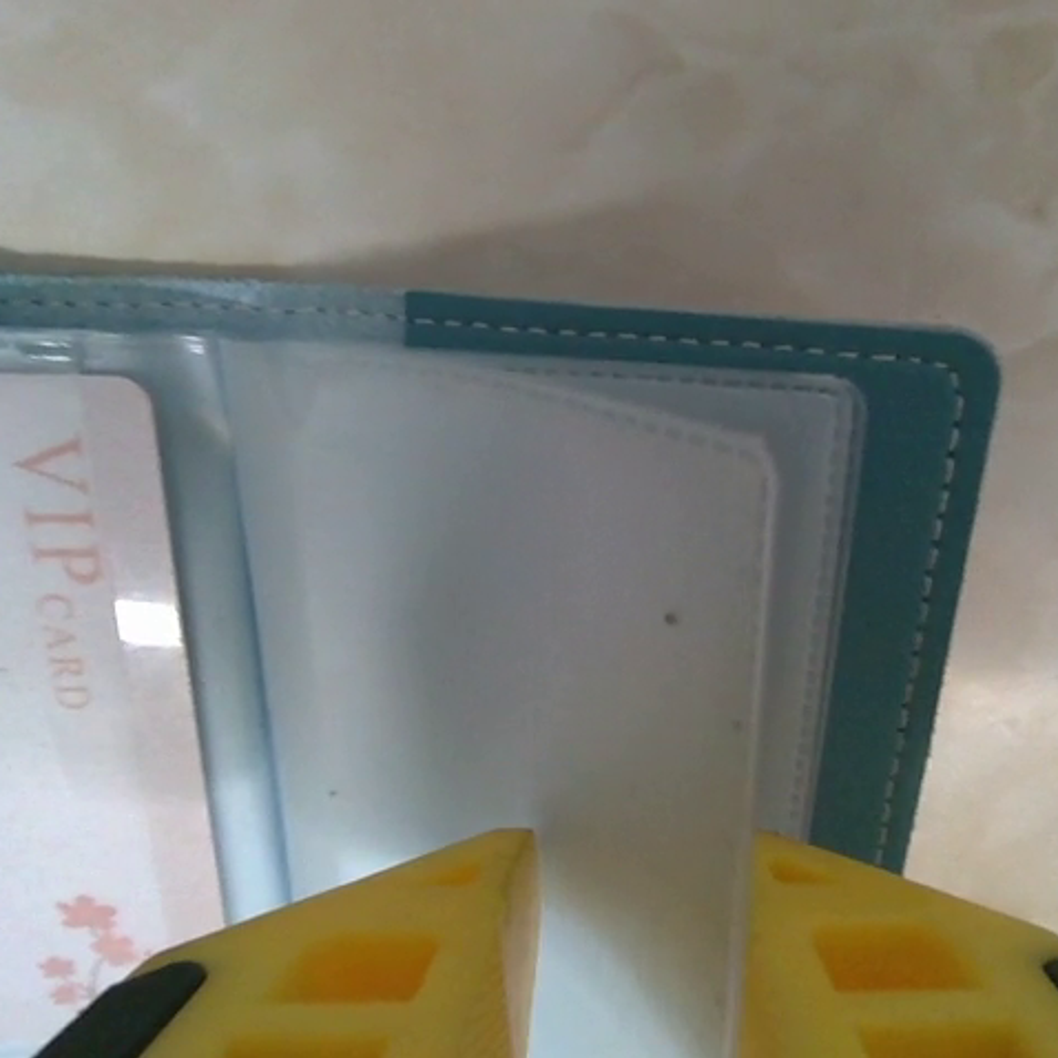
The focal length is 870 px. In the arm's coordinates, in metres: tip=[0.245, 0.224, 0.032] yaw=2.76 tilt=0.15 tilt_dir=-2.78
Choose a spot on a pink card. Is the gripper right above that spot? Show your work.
Pink card: pixel (63, 846)
Where the gripper would land: (617, 812)
Gap right in the image ≈ -0.066 m
Gap up in the image ≈ -0.004 m
Image right, in the arm's axes = (cos(yaw), sin(yaw)) = (cos(2.76), sin(2.76)) = (-0.928, 0.372)
Image up, in the arm's axes = (-sin(yaw), cos(yaw)) = (-0.372, -0.928)
Move = gap right × image right + gap up × image up = -0.066 × (-0.928, 0.372) + (-0.004) × (-0.372, -0.928) = (0.063, -0.021) m
Target = tip + move = (0.245, 0.224) + (0.063, -0.021) = (0.308, 0.203) m
Length of the move = √(0.063² + (-0.021)²) = 0.066 m
Lined up (within 0.02 m)? 0.066 ≥ 0.02, so no
